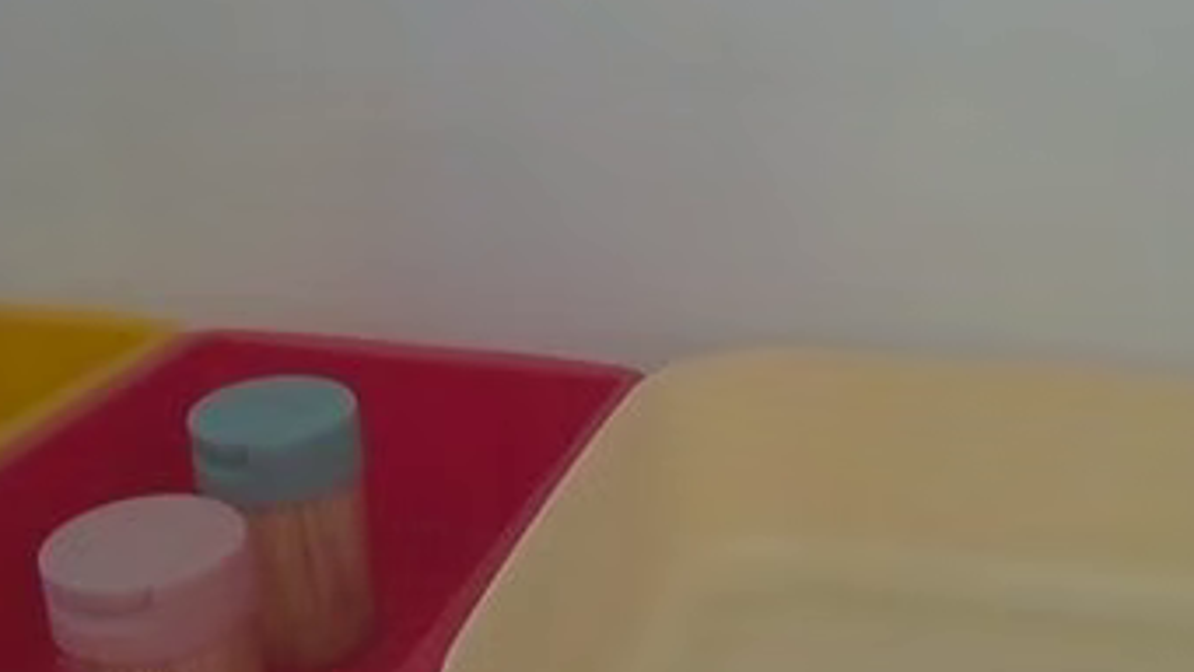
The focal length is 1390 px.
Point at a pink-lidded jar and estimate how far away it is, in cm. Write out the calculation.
Pixel: (152, 575)
Opposite edges: (61, 650), (256, 632)
Span in pixels = sqrt((256 - 61)^2 + (650 - 632)^2) = 196 px
Actual span ≈ 4.5 cm
Distance = focal length * actual span / span in pixels = 1390 * 4.5 / 196 = 31.9 cm
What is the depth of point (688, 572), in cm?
47.2
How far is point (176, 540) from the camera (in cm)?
34.2
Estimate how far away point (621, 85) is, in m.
0.498
